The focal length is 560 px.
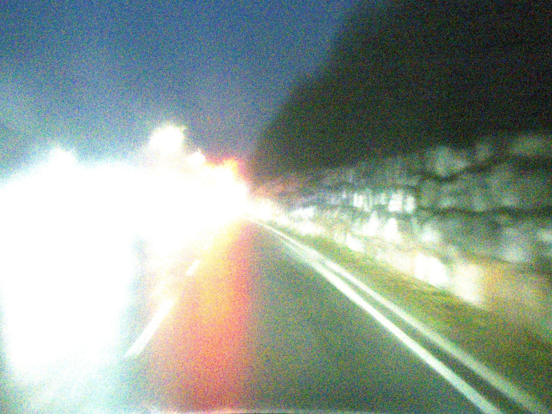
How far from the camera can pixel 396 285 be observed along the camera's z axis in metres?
9.36

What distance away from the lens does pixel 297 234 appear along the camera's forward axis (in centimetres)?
2343

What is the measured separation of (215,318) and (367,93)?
24.6 m

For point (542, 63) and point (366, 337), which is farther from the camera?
point (542, 63)

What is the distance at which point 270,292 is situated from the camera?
9405 mm

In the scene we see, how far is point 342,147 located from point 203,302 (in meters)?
25.7

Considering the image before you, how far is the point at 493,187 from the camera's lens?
25.2 ft

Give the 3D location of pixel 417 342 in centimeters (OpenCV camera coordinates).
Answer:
(158, 144, 627)

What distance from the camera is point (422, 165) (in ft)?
36.3

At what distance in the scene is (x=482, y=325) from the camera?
6384 mm

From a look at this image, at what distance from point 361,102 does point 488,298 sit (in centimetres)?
2420

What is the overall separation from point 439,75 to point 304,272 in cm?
1107

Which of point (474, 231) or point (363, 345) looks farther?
point (474, 231)

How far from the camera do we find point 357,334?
673 centimetres

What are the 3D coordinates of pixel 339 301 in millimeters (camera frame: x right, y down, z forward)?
(997, 1412, 8823)

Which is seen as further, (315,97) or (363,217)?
(315,97)

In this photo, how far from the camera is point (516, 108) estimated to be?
48.9 feet

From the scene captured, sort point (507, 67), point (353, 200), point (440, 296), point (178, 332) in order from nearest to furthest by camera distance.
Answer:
point (178, 332) < point (440, 296) < point (507, 67) < point (353, 200)

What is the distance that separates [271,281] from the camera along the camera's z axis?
10.6 metres

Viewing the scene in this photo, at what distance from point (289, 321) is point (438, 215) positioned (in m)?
4.00

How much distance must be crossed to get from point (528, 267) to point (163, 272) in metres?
7.43

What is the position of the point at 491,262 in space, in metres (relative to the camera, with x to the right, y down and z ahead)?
(2.86, 0.70, 7.49)

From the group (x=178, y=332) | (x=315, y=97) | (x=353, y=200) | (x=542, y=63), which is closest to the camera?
(x=178, y=332)
